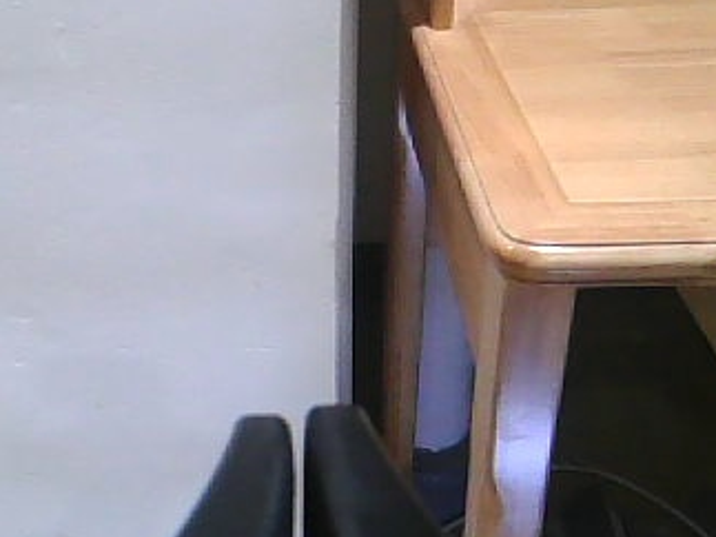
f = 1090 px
distance camera to the spot at (420, 447):
133.2 cm
depth at the spot at (27, 120):
79.6 cm
measured distance the spot at (27, 120) to the spot at (457, 163):
34.7 cm
